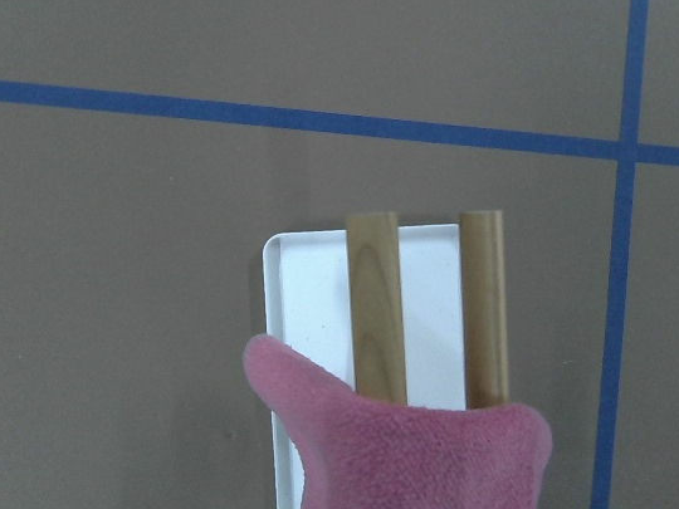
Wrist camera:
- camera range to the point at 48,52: 28cm
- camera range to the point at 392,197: 30cm
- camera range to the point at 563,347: 30cm
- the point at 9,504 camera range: 28cm
